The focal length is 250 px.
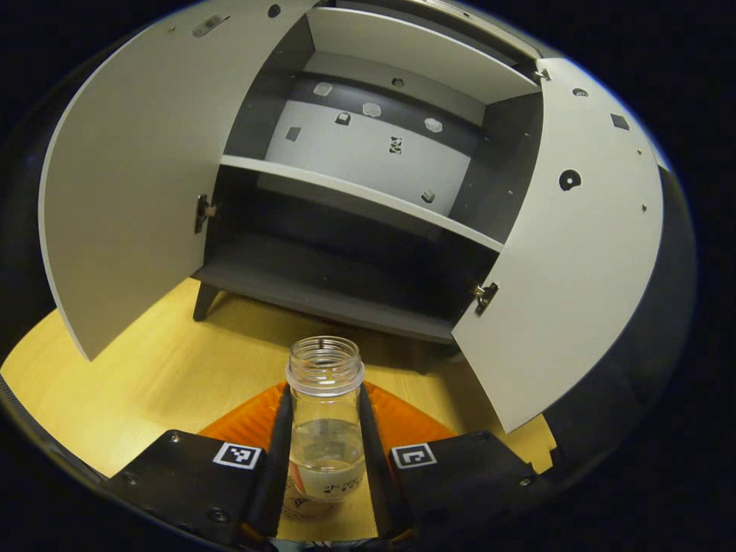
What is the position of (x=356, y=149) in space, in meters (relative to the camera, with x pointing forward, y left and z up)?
(0.500, 0.014, 0.334)

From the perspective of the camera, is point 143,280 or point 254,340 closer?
point 143,280

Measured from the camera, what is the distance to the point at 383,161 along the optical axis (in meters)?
0.519

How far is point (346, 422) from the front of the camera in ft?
0.342

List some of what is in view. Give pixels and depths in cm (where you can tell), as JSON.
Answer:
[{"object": "round coaster", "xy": [300, 510]}, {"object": "clear bottle", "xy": [326, 429]}, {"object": "cabinet", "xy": [328, 291], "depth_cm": 37.2}]

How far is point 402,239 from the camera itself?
56.9 centimetres

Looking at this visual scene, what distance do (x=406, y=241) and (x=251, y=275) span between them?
0.369 meters

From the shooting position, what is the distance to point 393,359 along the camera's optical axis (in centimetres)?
44.8

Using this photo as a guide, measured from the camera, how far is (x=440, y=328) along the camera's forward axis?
39.0 cm

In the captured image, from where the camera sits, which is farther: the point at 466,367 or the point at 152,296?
the point at 466,367

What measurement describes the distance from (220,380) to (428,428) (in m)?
0.306

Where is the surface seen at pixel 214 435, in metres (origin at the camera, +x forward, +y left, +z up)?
(0.063, 0.057, -0.073)

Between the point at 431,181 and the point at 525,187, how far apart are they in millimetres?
271

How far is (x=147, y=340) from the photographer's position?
0.253 meters

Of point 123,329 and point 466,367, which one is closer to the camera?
point 123,329

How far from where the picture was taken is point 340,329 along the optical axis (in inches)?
18.45

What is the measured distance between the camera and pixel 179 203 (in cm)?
19.9

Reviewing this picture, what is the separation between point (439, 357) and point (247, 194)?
55.8 cm
